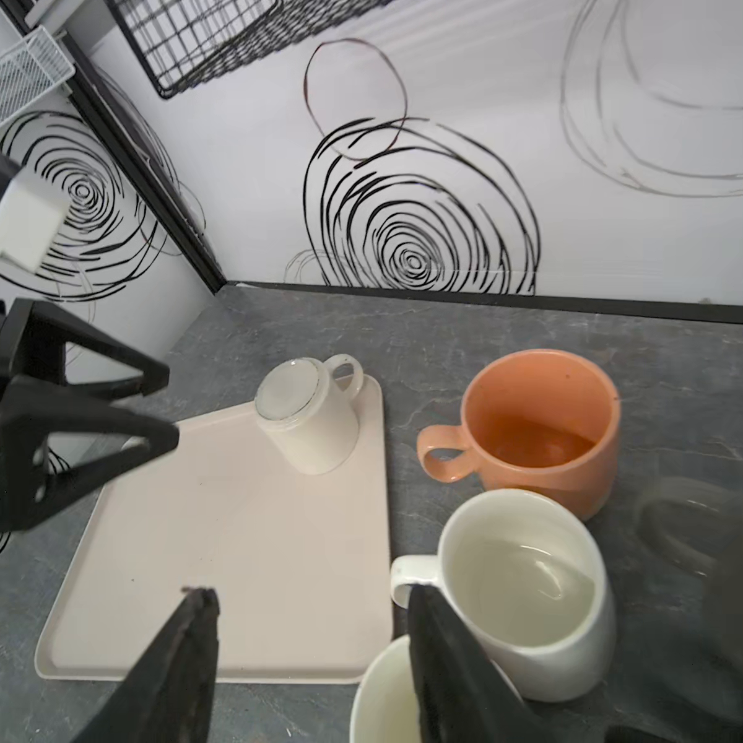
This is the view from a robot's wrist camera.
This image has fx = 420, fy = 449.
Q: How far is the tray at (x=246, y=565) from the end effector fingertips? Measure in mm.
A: The gap is 329mm.
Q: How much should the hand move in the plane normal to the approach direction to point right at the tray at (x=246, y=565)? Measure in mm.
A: Shift 59mm to the left and 244mm down.
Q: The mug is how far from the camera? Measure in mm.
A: Depth: 367mm.
